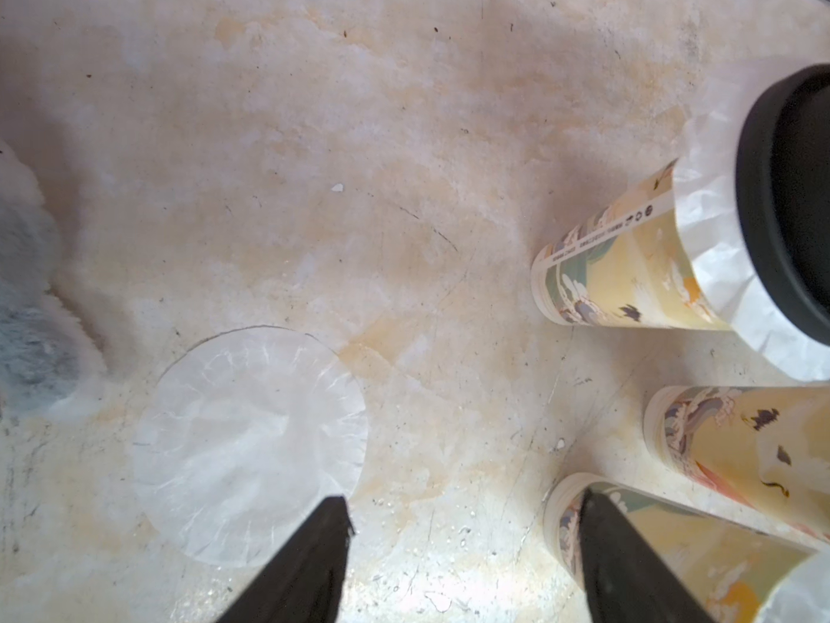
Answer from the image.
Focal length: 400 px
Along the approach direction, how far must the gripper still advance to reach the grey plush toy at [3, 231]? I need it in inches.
about 3.8 in
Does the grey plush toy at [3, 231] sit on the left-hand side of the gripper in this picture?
yes
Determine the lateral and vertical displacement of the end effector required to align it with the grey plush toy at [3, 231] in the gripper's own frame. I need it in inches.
7.5 in to the left, then 1.3 in up
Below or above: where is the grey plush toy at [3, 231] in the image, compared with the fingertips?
above
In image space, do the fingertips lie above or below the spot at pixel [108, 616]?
above
